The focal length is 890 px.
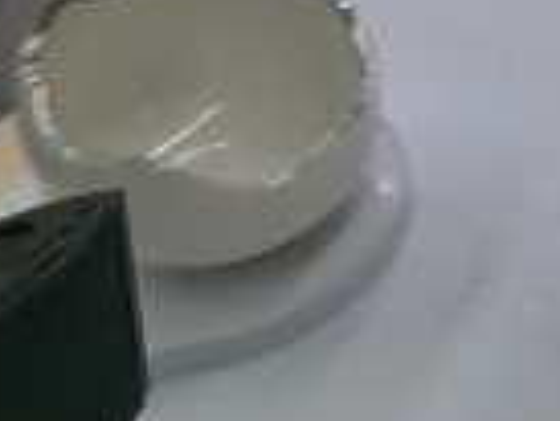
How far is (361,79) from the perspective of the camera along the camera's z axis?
349 millimetres

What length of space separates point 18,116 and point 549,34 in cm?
27.5

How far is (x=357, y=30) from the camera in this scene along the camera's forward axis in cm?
35.4

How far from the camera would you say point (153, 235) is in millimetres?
324

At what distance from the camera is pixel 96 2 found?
1.159ft

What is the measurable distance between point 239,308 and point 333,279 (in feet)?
0.121

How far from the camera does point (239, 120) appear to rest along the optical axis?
395mm

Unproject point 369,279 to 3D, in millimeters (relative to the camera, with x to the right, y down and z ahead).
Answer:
(37, 28, 361)

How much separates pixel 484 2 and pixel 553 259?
0.697 feet

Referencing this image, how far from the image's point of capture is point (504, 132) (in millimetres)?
413

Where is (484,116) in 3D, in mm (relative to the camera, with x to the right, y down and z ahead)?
(100, -46, 425)

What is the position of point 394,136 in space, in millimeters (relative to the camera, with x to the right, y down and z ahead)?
(54, -34, 409)

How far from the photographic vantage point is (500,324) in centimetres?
33.0

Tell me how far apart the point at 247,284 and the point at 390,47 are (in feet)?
0.626

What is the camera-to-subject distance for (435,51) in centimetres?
47.7

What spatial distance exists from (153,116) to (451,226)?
13.4 centimetres

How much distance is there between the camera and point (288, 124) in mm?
386
